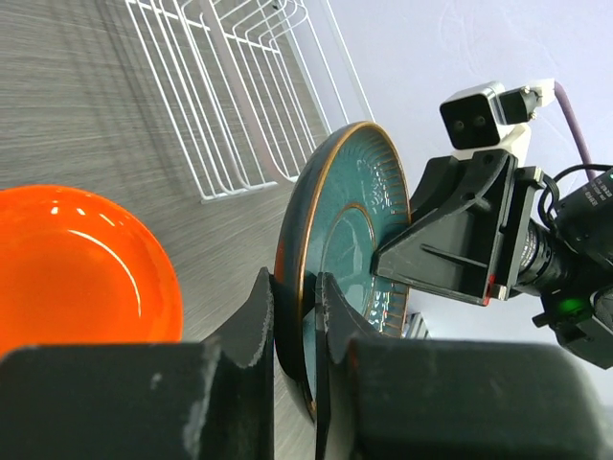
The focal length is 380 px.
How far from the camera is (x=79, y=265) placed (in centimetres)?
24.1

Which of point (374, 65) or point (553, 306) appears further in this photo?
point (374, 65)

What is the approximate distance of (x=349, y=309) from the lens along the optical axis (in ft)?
0.339

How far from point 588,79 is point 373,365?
0.741 meters

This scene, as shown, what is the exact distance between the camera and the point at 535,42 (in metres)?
0.596

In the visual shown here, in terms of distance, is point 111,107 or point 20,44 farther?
point 111,107

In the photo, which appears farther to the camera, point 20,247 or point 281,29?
point 281,29

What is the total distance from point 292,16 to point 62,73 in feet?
1.853

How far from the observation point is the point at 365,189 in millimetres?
196

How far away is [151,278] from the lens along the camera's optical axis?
0.274 meters

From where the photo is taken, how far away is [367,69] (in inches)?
28.17

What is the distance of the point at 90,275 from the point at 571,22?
72.6 cm

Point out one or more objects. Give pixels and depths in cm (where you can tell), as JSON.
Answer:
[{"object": "dark teal plate", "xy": [354, 240], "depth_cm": 19.7}, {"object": "white wire dish rack", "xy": [238, 85]}]

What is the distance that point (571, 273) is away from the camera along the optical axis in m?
0.297

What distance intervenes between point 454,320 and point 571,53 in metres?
0.521

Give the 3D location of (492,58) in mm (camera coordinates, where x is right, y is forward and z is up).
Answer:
(312, 627, 291)

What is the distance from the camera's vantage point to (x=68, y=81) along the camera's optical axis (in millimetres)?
290

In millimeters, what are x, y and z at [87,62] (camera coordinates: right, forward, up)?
(-183, 310, 141)
